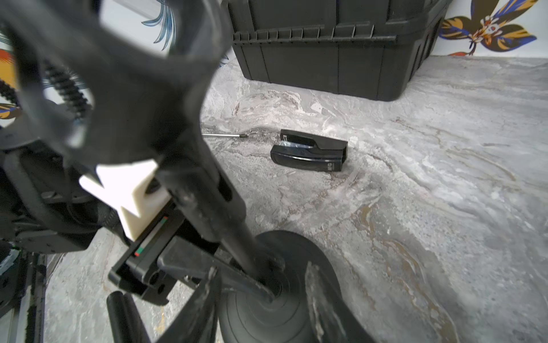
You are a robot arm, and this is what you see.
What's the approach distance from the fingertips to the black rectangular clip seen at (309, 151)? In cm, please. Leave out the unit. 18.4
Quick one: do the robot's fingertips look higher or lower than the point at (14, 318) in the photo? higher
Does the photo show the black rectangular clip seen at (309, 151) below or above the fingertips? above
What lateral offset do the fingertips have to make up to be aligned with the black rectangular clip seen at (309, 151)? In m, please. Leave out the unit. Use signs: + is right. 0.058
